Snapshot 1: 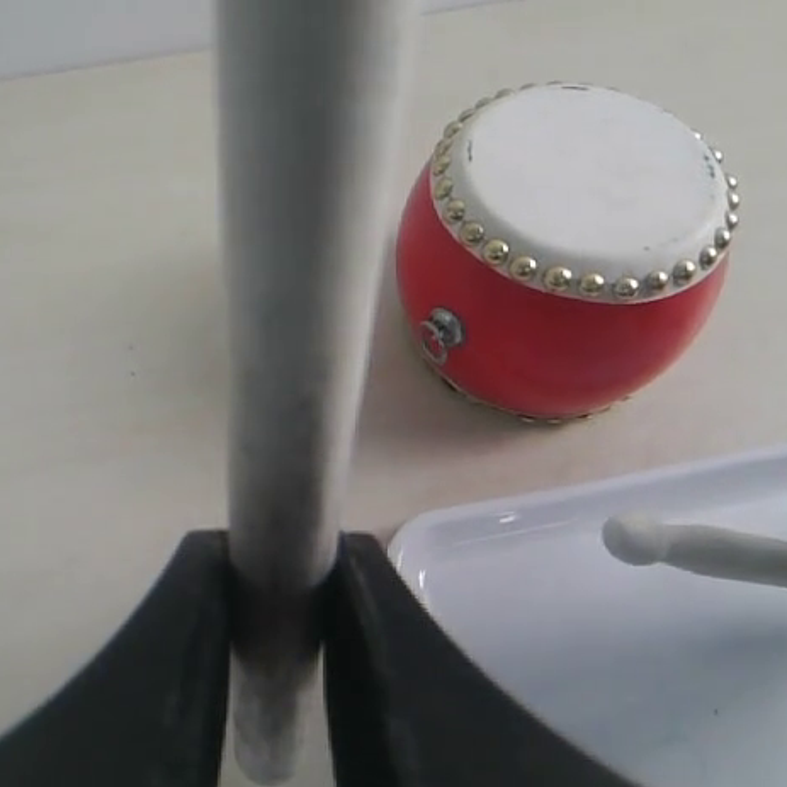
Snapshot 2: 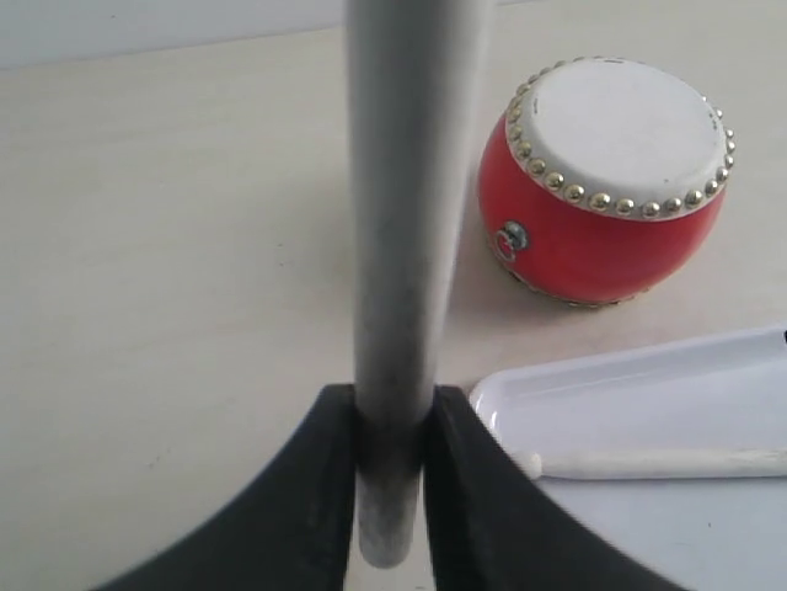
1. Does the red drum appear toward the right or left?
right
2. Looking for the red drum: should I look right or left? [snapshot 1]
right
